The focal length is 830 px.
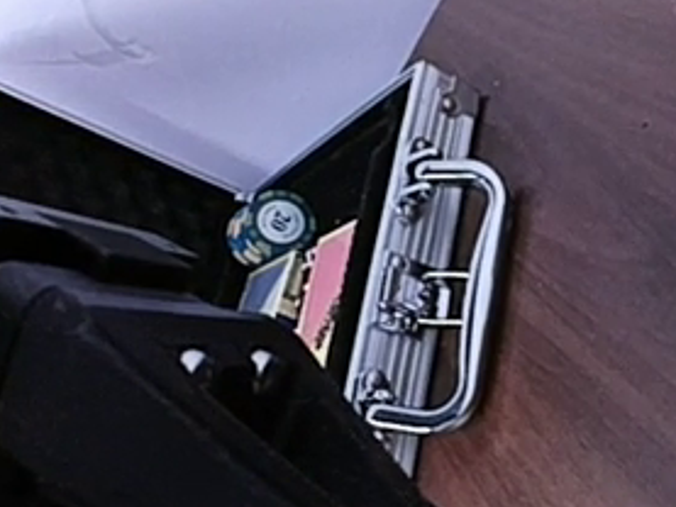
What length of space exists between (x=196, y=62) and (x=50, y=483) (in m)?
0.43

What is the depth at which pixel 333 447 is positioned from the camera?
12.8cm

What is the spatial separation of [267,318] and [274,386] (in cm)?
1.2

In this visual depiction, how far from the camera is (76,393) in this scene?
0.300 ft

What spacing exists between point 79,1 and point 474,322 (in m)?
0.33

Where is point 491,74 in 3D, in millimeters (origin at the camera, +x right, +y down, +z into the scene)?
(66, -78, 351)

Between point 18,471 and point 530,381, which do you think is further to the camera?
point 530,381

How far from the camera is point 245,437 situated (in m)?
0.10

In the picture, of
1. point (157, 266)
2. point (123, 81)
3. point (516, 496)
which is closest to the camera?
point (157, 266)

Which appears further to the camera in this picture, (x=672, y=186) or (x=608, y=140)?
(x=608, y=140)

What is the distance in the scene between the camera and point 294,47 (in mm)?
496

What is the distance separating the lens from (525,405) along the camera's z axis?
25.1 centimetres

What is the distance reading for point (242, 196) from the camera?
51.2 centimetres

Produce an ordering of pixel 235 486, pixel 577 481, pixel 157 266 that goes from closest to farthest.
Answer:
pixel 235 486 < pixel 157 266 < pixel 577 481

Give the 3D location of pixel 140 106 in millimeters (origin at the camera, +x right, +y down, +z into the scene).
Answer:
(-124, -90, 502)

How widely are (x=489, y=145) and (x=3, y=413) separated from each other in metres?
0.27

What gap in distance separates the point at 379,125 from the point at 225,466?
0.30 meters

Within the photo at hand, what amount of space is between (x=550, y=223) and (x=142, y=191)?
0.28 meters

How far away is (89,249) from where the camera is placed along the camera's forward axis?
0.385ft

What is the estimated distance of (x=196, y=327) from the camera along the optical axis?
11.2 centimetres

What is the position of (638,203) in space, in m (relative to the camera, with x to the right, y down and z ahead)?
(0.089, -0.015, 0.235)

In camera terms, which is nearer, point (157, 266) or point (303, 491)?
point (303, 491)

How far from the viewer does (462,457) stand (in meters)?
0.27
